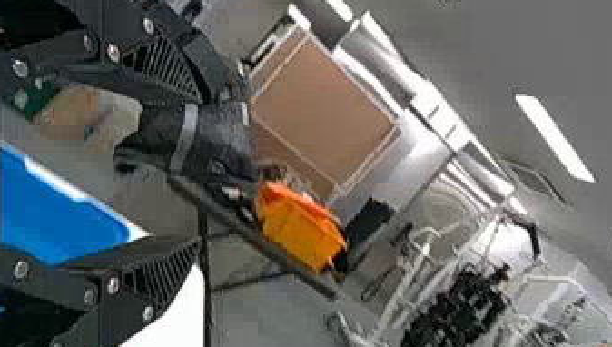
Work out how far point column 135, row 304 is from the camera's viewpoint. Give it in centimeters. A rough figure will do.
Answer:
16 centimeters.
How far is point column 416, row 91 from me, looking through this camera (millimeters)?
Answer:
5145 millimeters.
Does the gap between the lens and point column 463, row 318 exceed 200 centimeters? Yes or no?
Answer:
Yes.
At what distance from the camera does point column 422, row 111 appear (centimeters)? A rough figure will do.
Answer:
517 centimeters.
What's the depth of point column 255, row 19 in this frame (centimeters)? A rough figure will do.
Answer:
599 centimeters.
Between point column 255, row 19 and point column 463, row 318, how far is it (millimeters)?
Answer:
5020 millimeters.
